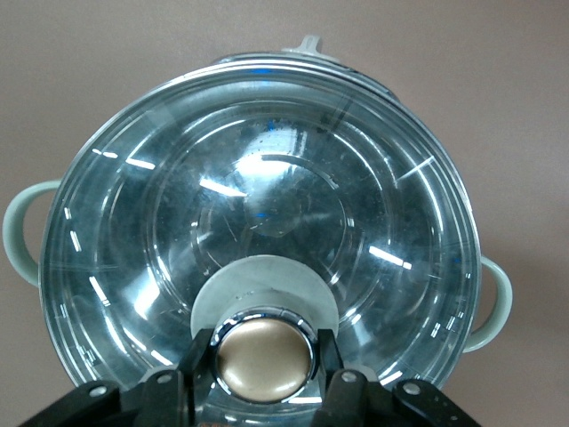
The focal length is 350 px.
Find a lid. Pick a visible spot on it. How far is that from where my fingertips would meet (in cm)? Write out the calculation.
Where the fingertips would meet: pixel (265, 347), depth: about 16.4 cm
Lid: pixel (279, 155), depth: about 21.0 cm
Ahead = object depth - fingertip depth = 21.0 - 16.4 = 4.6 cm
Right of the fingertips: about 0.6 cm
Down from the fingertips: about -10.0 cm
Straight-line distance = sqrt(ahead^2 + right^2 + down^2) = sqrt(4.6^2 + 0.6^2 + (-10.0)^2) = 11.0 cm
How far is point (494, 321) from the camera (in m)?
0.234
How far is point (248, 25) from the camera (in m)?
0.284
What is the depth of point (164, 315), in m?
0.222
